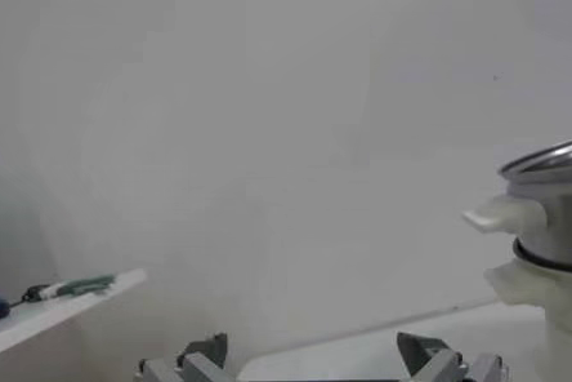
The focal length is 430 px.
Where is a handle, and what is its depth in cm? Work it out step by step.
Position in the image: (509, 214)
Edge pixels: (465, 212), (546, 216)
Size in pixels = √((546 - 465)² + (216 - 212)²) = 81 px
True size ≈ 6.4 cm
Depth = focal length · true size / size in pixels = 430 · 6.4 / 81 = 34.0 cm
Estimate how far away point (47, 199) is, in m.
0.785
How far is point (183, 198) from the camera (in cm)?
73.3
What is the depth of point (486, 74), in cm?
60.6
